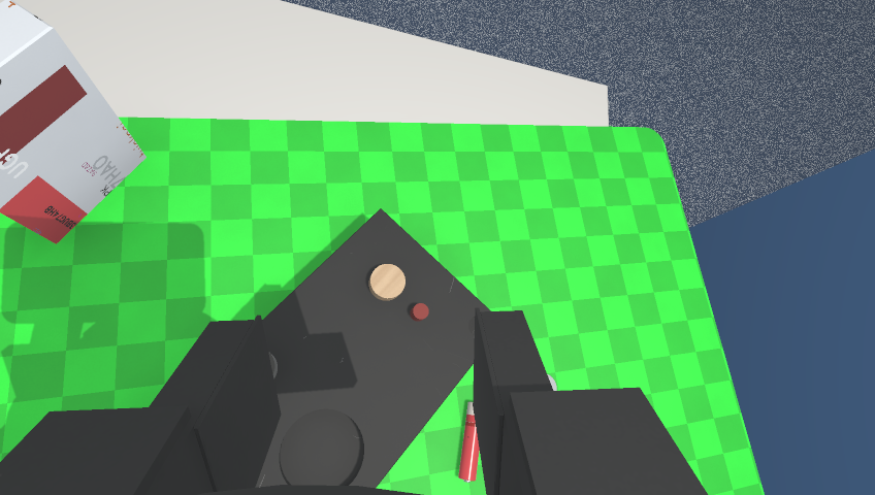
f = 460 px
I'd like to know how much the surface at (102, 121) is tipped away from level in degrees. 90
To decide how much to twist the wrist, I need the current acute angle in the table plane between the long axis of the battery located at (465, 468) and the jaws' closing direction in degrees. 78
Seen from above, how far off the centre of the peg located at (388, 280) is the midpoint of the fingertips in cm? 6
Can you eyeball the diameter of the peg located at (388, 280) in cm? 2
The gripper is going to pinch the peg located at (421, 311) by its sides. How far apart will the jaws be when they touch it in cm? 1
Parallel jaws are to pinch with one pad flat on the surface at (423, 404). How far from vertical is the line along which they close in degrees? 0
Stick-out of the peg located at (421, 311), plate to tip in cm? 1
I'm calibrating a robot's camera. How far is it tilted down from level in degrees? 68
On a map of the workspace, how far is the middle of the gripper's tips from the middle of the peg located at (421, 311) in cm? 6
